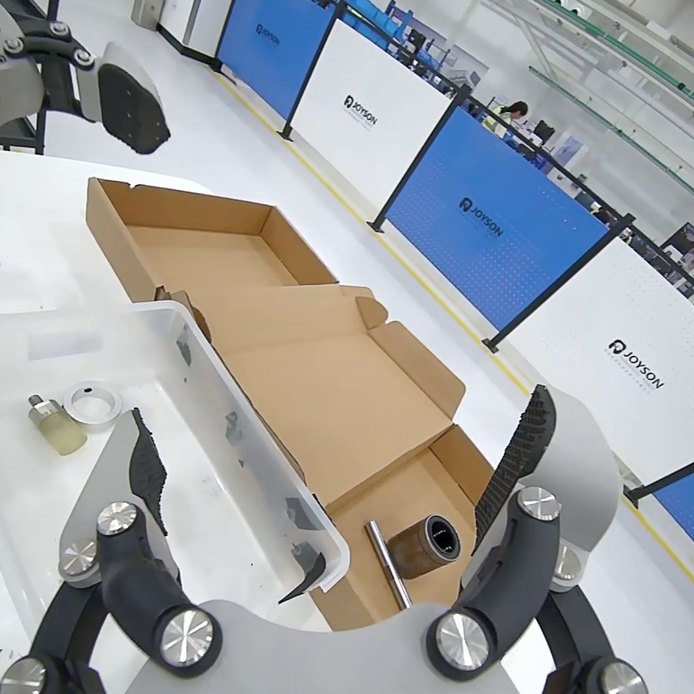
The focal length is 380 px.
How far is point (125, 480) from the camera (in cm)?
9.3
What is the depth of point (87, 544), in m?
0.082
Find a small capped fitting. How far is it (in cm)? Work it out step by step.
Location: (57, 429)
Opposite edges: (29, 398), (79, 448)
Size in pixels = √((79 - 29)² + (448 - 398)²) = 71 px
Actual size ≈ 6.0 cm
Depth = focal length × actual size / size in pixels = 380 × 6.0 / 71 = 32.1 cm
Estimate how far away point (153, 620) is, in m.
0.065
